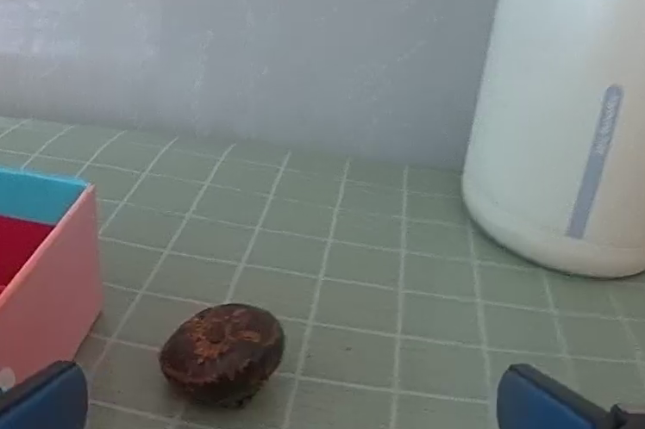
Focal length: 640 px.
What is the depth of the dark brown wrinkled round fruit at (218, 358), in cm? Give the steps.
Physical span ≈ 3.9 cm
Edges: (187, 395), (261, 309)
Apparent span = √((261 − 187)² + (395 − 309)²) = 113 px
Depth = focal length × physical span ÷ apparent span = 640 × 3.9 ÷ 113 = 22.1 cm
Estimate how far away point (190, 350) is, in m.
0.213
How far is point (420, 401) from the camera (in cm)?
22.7
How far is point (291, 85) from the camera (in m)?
0.428
